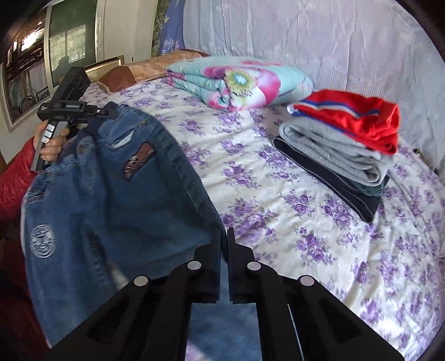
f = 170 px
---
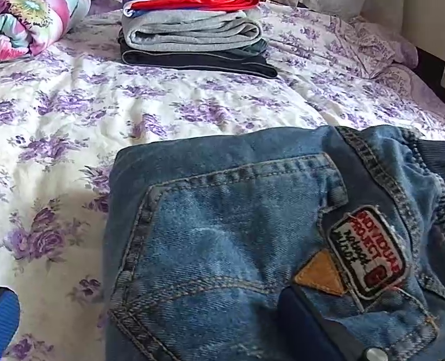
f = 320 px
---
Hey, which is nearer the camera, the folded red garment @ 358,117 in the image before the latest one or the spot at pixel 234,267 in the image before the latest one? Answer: The spot at pixel 234,267 in the image before the latest one.
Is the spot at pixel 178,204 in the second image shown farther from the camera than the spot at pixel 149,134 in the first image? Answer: No.
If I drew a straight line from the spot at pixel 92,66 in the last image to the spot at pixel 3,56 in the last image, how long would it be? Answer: 0.15m.
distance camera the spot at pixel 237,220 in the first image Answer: 0.22m.
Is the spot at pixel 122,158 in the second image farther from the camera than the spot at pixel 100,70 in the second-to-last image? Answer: No.
